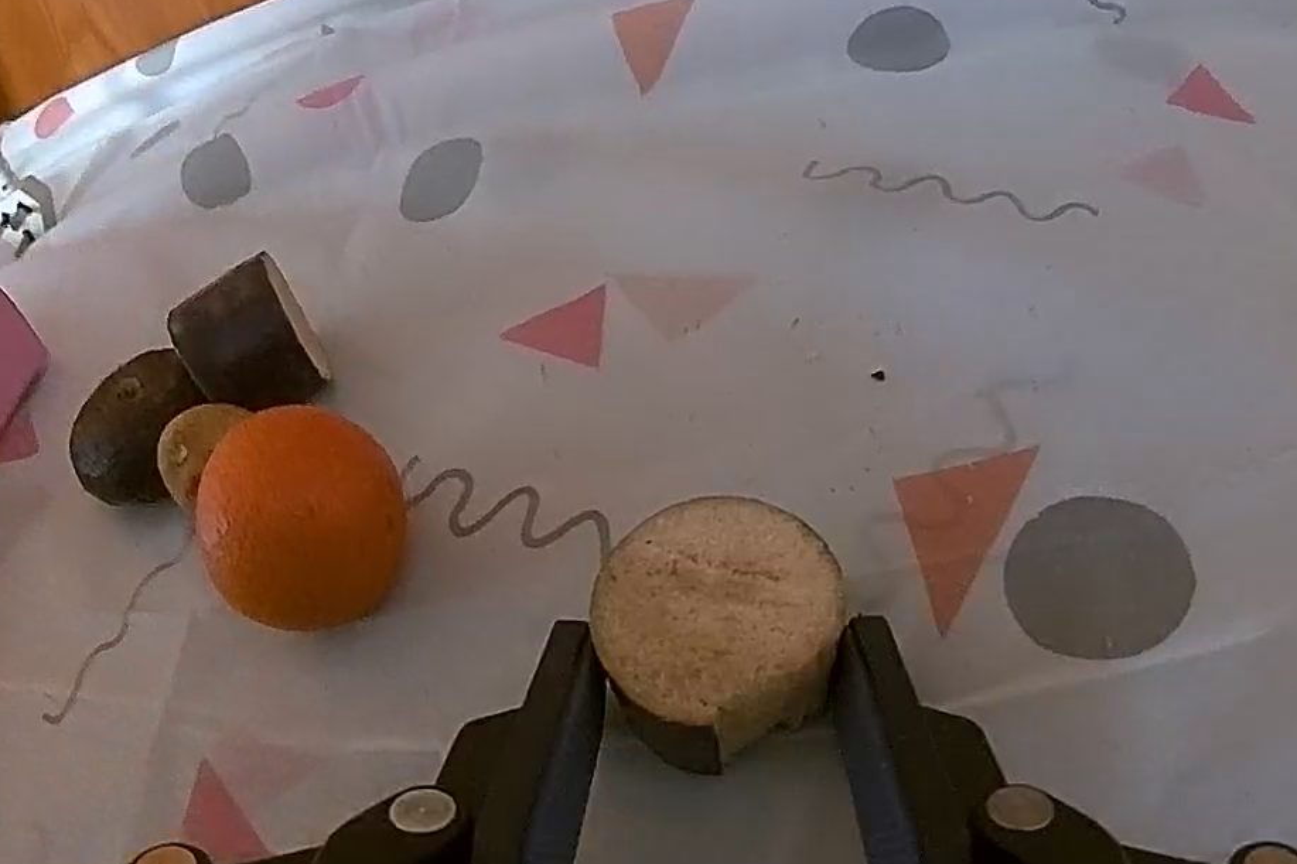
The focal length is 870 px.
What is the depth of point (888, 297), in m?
0.172
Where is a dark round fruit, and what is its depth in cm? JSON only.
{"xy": [125, 422], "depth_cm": 16.3}
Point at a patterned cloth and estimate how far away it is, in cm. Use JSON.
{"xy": [1020, 161], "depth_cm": 19.3}
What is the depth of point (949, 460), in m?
0.143
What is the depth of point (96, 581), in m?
0.158
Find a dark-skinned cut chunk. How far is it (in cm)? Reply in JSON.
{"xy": [713, 629], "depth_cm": 10.7}
